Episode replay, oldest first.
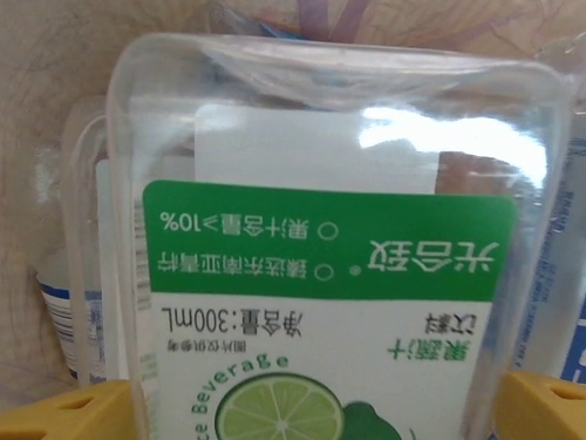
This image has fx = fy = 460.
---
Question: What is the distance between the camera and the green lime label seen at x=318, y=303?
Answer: About 6.9 cm.

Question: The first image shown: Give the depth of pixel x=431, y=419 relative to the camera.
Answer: About 7.6 cm.

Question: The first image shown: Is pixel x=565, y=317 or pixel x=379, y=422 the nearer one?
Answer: Pixel x=379, y=422.

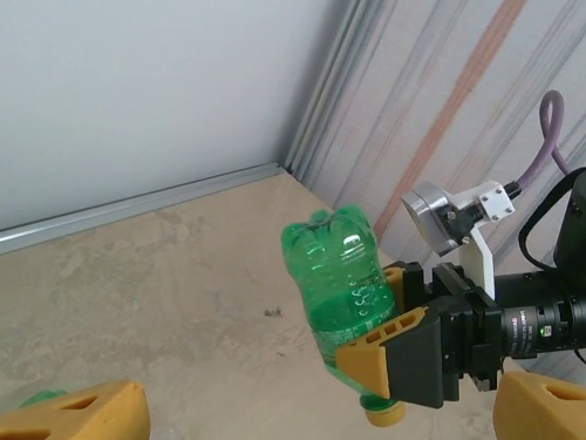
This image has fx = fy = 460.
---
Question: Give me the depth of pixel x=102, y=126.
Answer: About 72.2 cm.

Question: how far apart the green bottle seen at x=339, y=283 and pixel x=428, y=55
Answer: About 67.2 cm.

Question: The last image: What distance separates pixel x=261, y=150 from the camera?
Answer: About 107.2 cm.

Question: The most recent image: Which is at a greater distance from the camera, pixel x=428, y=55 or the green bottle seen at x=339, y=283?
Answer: Pixel x=428, y=55.

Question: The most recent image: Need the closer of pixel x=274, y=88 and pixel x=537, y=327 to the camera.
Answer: Pixel x=537, y=327.

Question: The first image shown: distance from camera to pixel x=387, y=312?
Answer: About 7.0 cm.

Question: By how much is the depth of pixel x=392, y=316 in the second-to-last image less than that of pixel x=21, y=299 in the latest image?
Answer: 50.1 cm.

